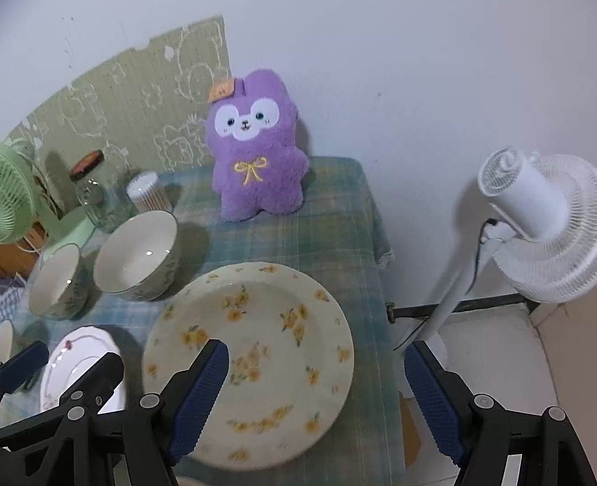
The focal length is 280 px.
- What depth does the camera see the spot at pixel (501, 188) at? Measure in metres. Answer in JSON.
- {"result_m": 0.322}
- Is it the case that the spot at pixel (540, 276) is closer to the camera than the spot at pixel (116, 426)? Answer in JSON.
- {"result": false}
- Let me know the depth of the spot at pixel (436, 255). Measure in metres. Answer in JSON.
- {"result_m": 0.698}
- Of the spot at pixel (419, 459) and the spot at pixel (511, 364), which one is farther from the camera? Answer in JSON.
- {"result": "spot at pixel (511, 364)"}
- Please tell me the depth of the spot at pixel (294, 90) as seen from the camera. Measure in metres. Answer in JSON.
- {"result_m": 0.402}
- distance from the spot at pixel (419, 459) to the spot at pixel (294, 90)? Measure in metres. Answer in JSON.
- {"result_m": 1.066}
